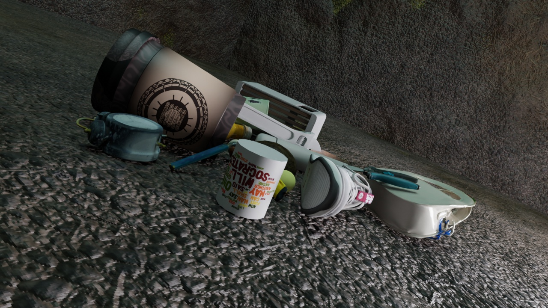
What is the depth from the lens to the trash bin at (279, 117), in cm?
104.9
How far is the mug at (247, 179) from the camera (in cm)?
56.6
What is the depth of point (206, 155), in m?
0.615
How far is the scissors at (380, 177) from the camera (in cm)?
76.8
